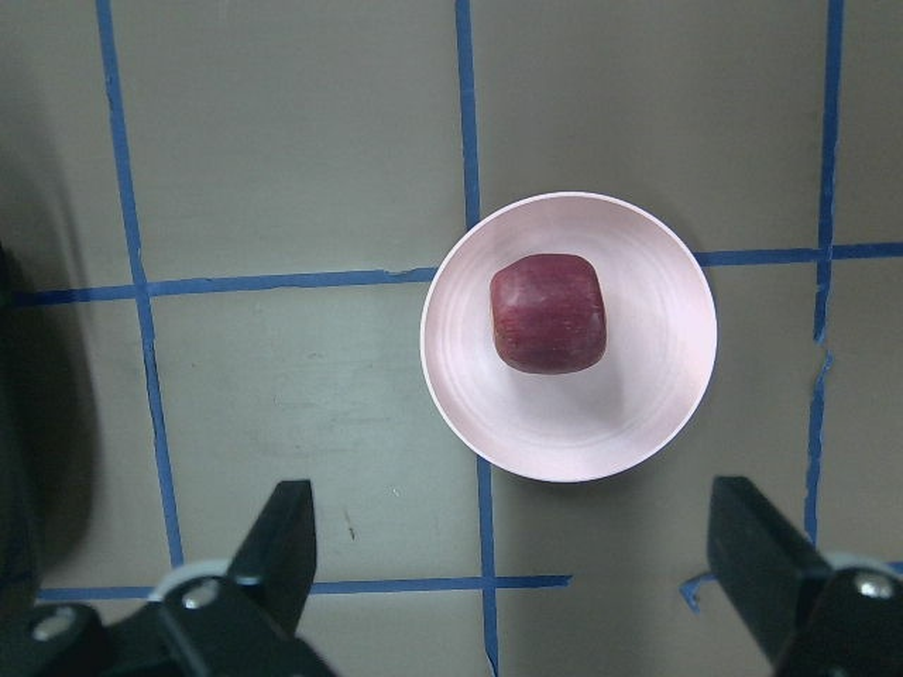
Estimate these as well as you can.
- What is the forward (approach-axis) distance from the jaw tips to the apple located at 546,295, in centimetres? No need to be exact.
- About 23 cm.
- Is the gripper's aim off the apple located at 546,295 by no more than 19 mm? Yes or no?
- no
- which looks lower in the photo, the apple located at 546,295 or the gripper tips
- The gripper tips are lower in the photo.
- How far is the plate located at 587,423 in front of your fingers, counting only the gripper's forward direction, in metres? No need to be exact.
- The plate located at 587,423 is 0.30 m ahead.
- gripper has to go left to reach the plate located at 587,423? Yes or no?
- no
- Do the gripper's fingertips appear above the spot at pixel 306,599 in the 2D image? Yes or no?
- Yes.
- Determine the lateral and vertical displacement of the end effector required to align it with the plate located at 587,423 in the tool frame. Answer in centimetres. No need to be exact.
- You'd move 7 cm right and 9 cm down.
